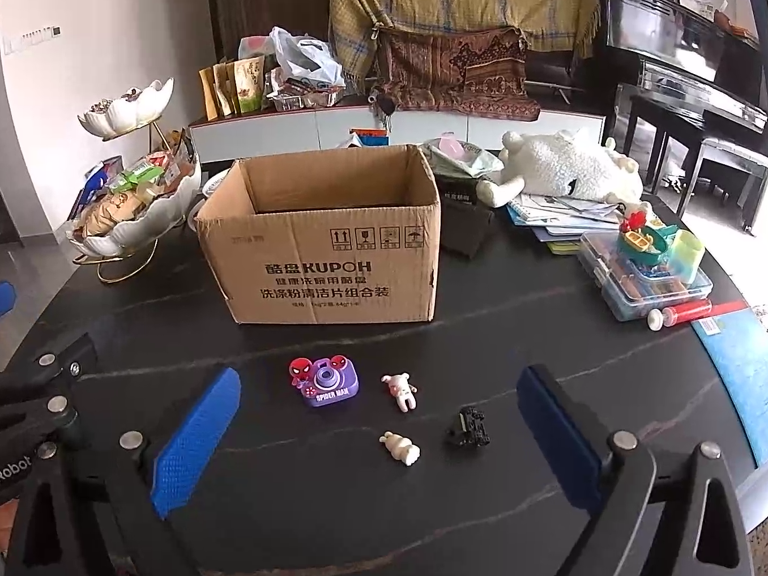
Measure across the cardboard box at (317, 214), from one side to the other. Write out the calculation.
Actual size ≈ 20.6 cm
Edge pixels: (315, 151), (322, 323)
Apparent size = sqrt((322 - 315)^2 + (323 - 151)^2) = 172 px
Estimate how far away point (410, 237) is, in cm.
30.7
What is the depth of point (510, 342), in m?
0.354
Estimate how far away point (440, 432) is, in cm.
28.2
